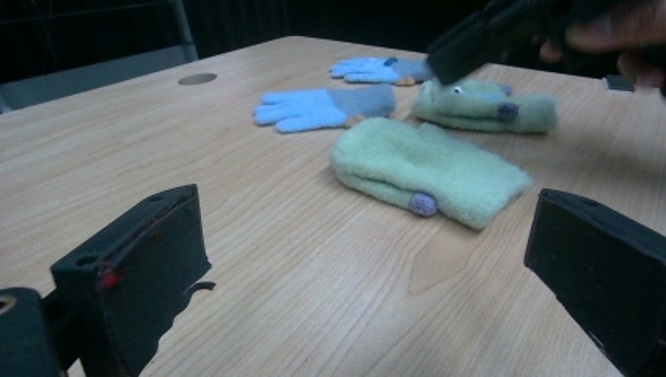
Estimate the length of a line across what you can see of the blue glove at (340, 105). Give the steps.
True size ~ 12.9 cm
Edge pixels: (254, 115), (395, 100)
Apparent size = sqrt((395 - 254)**2 + (115 - 100)**2) = 142 px
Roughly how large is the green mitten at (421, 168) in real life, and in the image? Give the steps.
True size ~ 10.7 cm
Edge pixels: (340, 137), (509, 201)
Apparent size = sqrt((509 - 340)**2 + (201 - 137)**2) = 181 px
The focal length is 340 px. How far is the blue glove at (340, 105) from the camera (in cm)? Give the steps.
Depth = focal length * true size / apparent size = 340 * 12.9 / 142 = 30.9 cm
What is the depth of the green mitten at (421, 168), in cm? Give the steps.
Depth = focal length * true size / apparent size = 340 * 10.7 / 181 = 20.1 cm
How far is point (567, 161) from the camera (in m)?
0.241
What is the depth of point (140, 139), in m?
0.306
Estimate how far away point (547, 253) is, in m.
0.082
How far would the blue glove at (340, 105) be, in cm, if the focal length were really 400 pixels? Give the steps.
Depth = focal length * true size / apparent size = 400 * 12.9 / 142 = 36.3 cm
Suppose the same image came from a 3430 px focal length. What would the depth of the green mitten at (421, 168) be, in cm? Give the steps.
Depth = focal length * true size / apparent size = 3430 * 10.7 / 181 = 202.8 cm
